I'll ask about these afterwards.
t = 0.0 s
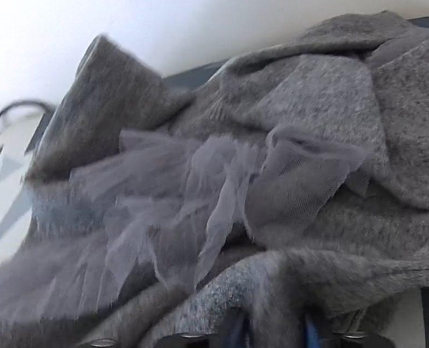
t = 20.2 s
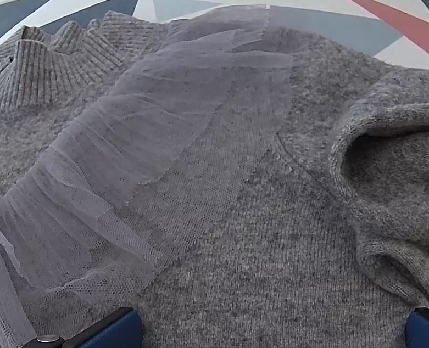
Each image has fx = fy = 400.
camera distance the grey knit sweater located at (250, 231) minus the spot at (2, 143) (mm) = -56
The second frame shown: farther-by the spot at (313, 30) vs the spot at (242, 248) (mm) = 117
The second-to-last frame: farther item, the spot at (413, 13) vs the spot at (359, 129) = spot at (413, 13)
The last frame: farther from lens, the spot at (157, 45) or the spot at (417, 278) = spot at (157, 45)
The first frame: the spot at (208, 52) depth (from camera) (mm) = 477
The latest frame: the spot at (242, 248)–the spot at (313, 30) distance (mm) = 188
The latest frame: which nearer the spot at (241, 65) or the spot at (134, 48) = spot at (241, 65)
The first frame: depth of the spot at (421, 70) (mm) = 248
